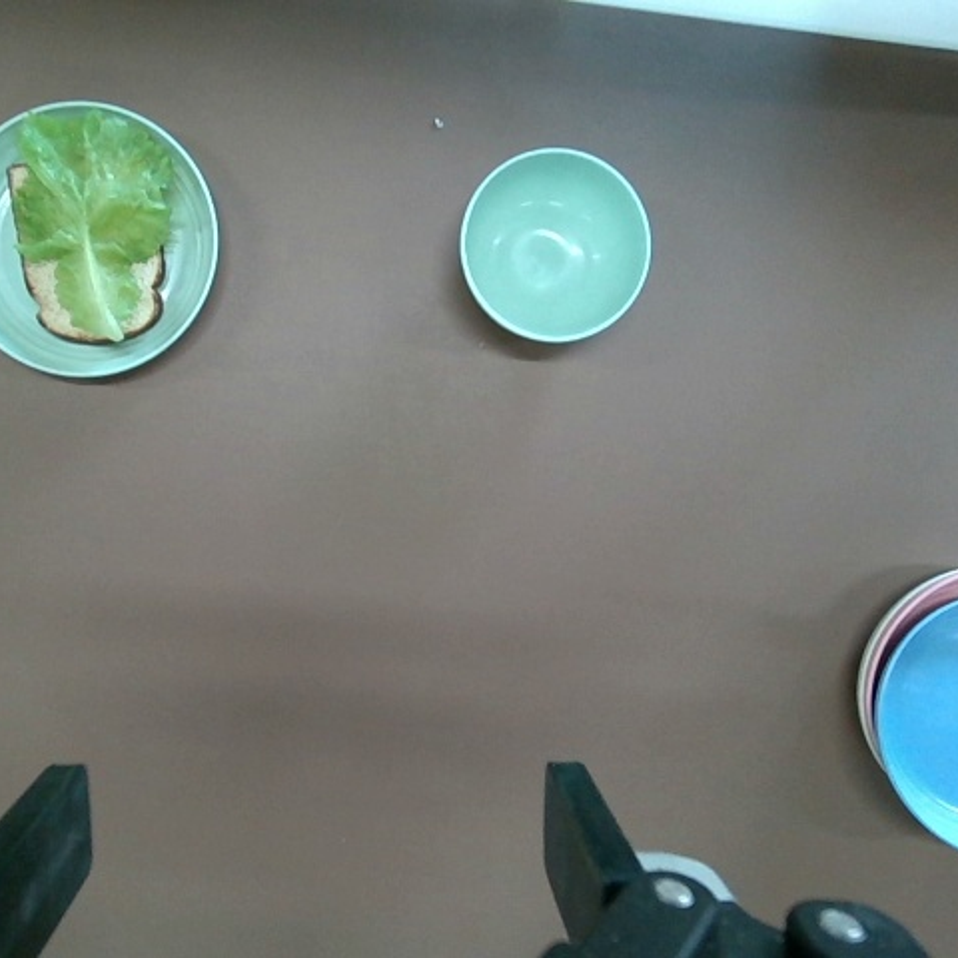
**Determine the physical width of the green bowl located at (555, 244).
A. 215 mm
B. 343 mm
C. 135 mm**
C.

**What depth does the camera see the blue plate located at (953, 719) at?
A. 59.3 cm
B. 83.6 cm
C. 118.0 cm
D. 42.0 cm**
A.

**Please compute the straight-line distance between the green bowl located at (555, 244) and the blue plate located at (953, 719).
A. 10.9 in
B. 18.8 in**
B.

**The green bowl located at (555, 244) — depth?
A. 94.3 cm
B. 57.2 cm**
B.

